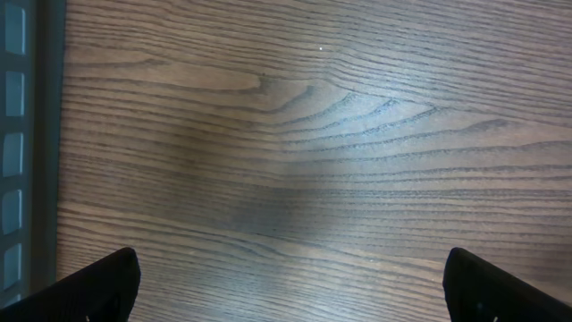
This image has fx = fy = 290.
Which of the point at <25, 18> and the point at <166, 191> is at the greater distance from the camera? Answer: the point at <166, 191>
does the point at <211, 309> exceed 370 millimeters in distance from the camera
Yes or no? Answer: no
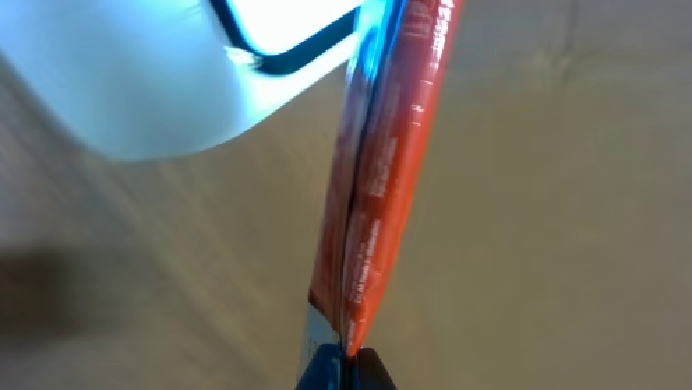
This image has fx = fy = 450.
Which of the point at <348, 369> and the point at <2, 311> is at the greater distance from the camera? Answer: the point at <2, 311>
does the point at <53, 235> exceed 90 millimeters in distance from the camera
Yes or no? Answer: yes
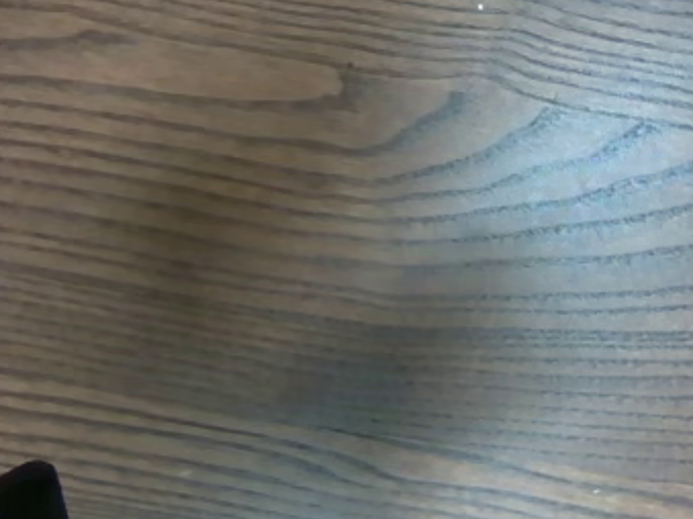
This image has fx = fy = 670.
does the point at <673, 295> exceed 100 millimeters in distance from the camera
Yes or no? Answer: yes
